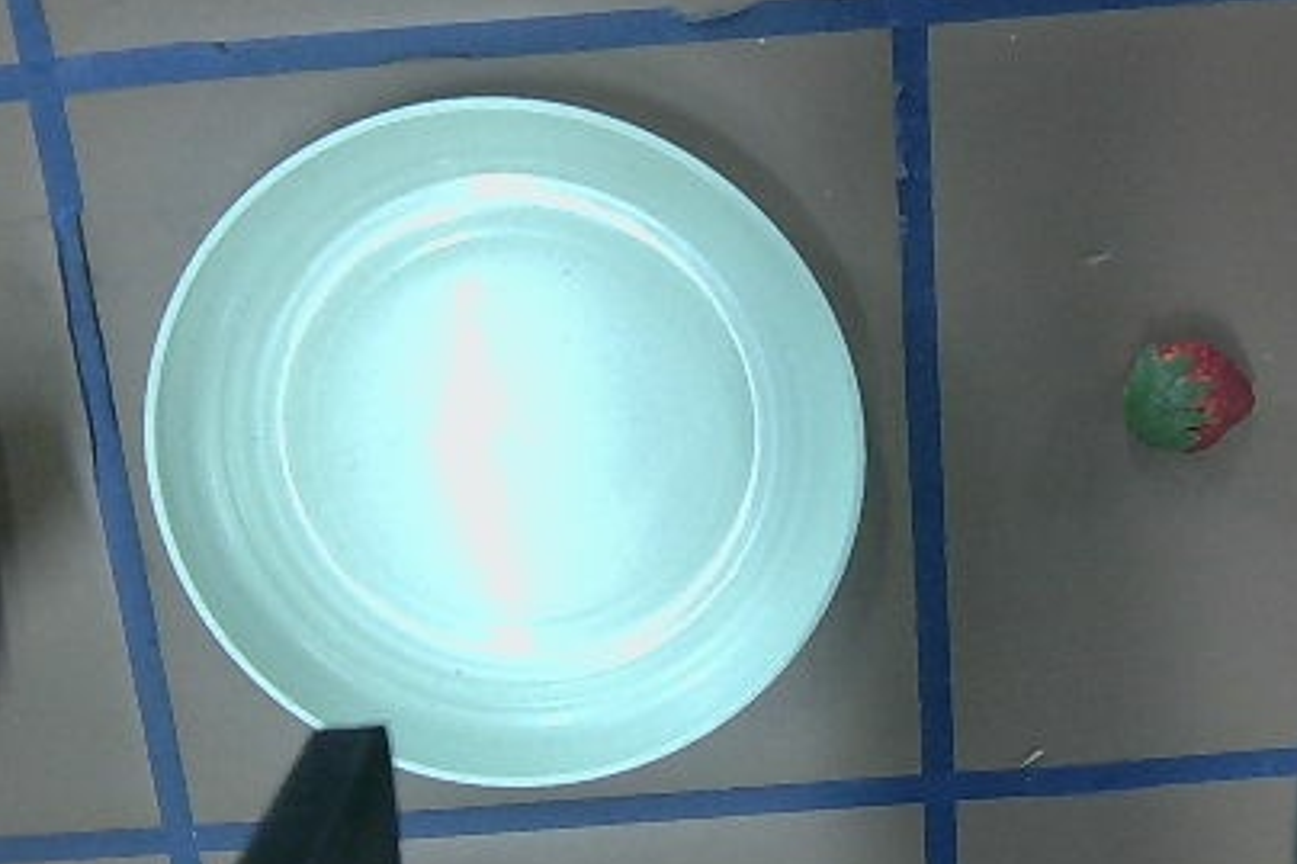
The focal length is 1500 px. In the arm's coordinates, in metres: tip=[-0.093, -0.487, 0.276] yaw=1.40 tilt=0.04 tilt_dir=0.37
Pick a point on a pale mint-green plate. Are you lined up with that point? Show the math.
Pale mint-green plate: at (502, 444)
Spot straight below the gripper: (784, 310)
Error right in the picture ~ -0.081 m
Error up in the picture ~ -0.039 m
Picture right, in the arm's axes = (cos(yaw), sin(yaw)) = (cos(1.40), sin(1.40)) = (0.170, 0.985)
Picture up, in the arm's axes = (-sin(yaw), cos(yaw)) = (-0.985, 0.170)
Move = error right * picture right + error up * picture up = -0.081 * (0.170, 0.985) + (-0.039) * (-0.985, 0.170) = (0.025, -0.086) m
New position = tip + move = (-0.093, -0.487) + (0.025, -0.086) = (-0.068, -0.573) m
Distance to move = sqrt(0.025**2 + (-0.086)**2) = 0.090 m
Lined up (within 0.02 m)? 0.090 >= 0.02, so no
